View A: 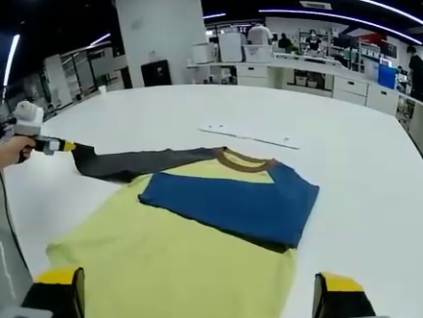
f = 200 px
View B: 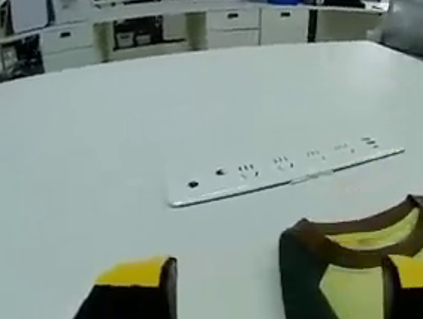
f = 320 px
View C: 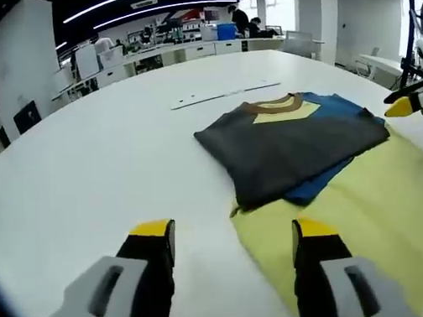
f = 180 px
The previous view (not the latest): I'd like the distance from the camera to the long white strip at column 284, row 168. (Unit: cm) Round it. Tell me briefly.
34 centimeters.
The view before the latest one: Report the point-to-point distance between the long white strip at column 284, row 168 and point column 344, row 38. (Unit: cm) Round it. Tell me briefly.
Around 317 centimeters.
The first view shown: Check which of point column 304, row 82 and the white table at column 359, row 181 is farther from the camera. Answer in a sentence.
Point column 304, row 82 is further away.
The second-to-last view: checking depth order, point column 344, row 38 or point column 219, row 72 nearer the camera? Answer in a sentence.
The nearer one is point column 219, row 72.
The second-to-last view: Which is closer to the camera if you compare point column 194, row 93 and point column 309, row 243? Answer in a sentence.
Point column 309, row 243 is the nearer one.
